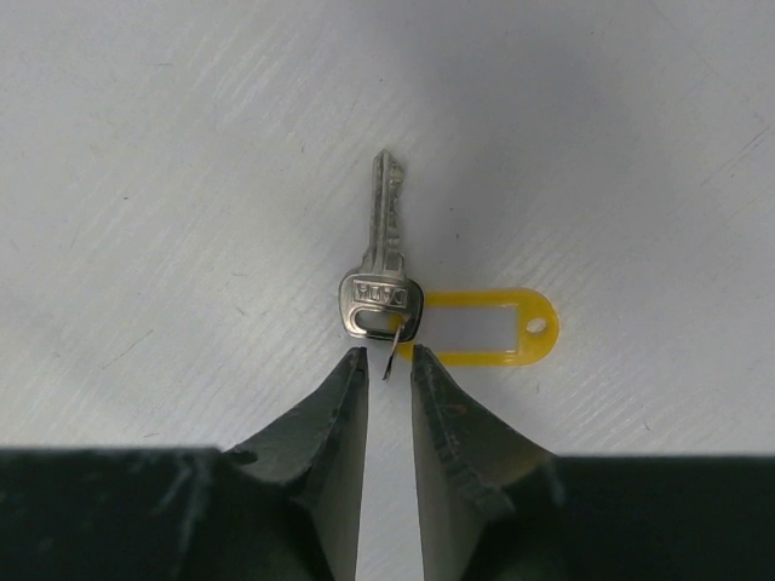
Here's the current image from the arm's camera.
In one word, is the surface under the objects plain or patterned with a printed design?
Plain

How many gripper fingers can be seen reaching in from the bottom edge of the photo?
Two fingers

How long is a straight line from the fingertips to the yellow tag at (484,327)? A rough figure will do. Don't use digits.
Three centimetres.

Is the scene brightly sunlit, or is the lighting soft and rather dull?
Soft and rather dull

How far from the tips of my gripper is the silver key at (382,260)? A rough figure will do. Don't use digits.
Three centimetres.

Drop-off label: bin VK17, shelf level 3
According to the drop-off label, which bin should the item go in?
Bin VK17

